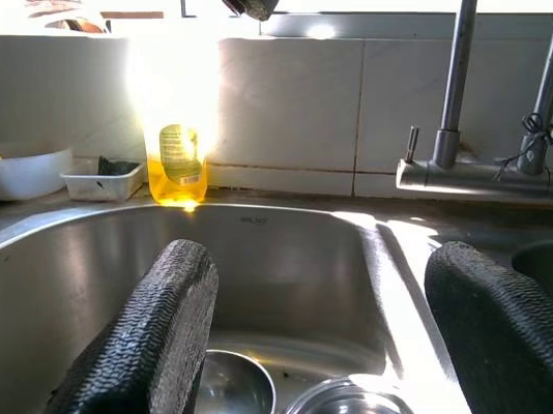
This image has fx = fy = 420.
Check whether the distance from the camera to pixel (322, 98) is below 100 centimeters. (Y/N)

Y

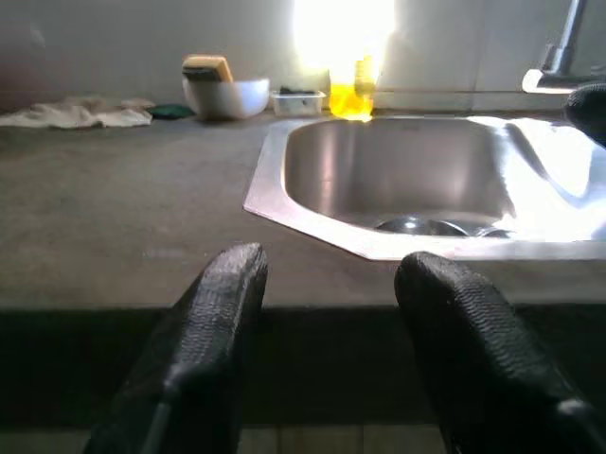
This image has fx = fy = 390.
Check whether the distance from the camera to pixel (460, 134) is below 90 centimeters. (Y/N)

Y

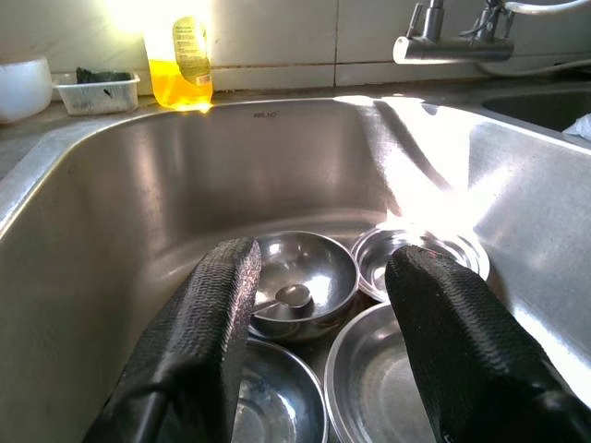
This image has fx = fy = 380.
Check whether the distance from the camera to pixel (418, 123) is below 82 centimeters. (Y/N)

Y

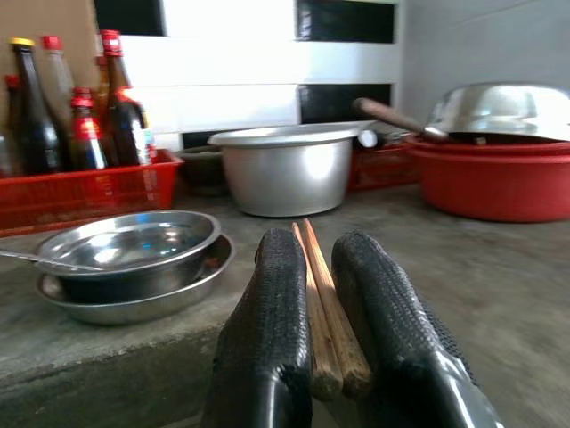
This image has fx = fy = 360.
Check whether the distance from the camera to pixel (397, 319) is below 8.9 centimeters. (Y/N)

Y

